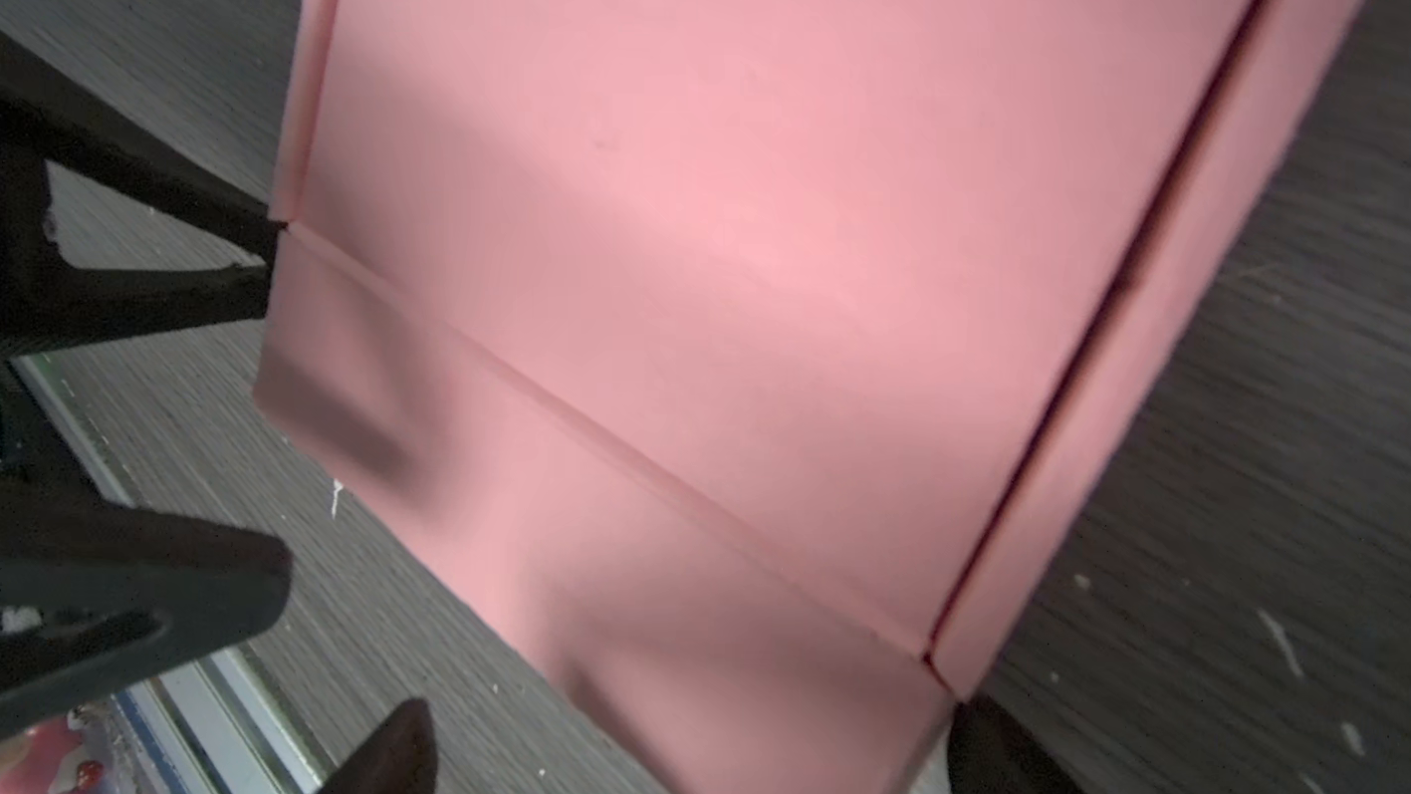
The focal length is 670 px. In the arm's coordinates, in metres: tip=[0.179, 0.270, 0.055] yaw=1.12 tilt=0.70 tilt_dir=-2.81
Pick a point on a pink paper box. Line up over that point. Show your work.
Pink paper box: pixel (810, 71)
Where the gripper would land: (696, 724)
Offset right in the image ≈ 0.019 m
Offset up in the image ≈ 0.083 m
Image right, in the arm's axes = (cos(yaw), sin(yaw)) = (cos(1.12), sin(1.12)) = (0.436, 0.900)
Image up, in the arm's axes = (-sin(yaw), cos(yaw)) = (-0.900, 0.436)
Move = offset right × image right + offset up × image up = 0.019 × (0.436, 0.900) + 0.083 × (-0.900, 0.436) = (-0.066, 0.053) m
Goal = tip + move = (0.179, 0.270) + (-0.066, 0.053) = (0.113, 0.323) m
Distance to move = √((-0.066)² + 0.053²) = 0.085 m
Lined up before the move (within 0.02 m)? 0.085 ≥ 0.02, so no
